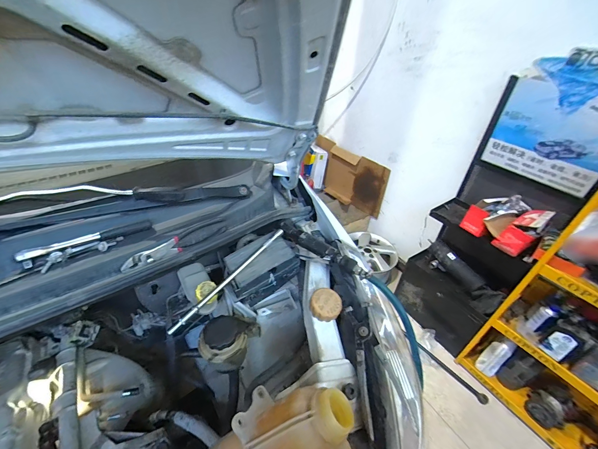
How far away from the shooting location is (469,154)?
1.41 metres

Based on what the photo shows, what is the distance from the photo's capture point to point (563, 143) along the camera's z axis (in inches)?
47.24

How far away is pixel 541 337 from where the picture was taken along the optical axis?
4.139 feet

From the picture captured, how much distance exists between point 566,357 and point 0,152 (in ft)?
6.26

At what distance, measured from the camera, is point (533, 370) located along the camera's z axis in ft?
4.67

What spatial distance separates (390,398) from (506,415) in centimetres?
154.9

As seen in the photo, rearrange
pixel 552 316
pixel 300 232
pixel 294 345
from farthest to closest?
pixel 552 316
pixel 294 345
pixel 300 232

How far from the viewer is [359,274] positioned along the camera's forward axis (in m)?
0.56

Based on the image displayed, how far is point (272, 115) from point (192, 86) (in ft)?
0.52

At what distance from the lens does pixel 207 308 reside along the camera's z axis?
0.62m

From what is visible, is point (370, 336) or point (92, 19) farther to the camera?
point (370, 336)

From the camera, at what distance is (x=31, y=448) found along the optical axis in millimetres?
478

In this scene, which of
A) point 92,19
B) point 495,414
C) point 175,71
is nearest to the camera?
point 92,19

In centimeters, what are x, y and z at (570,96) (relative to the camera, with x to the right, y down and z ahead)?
(105.4, -49.6, 107.1)

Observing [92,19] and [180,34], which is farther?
[180,34]

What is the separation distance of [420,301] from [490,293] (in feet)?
1.32

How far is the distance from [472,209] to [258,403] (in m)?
1.38

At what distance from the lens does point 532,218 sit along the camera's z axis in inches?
50.77

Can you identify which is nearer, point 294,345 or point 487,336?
point 294,345

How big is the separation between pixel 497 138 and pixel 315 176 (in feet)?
4.62

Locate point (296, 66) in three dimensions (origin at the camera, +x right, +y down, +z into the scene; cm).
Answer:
(-0.4, -22.7, 39.8)

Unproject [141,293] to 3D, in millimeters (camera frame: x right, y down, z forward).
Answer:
(-407, 178, 713)

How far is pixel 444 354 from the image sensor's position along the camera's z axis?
1697mm
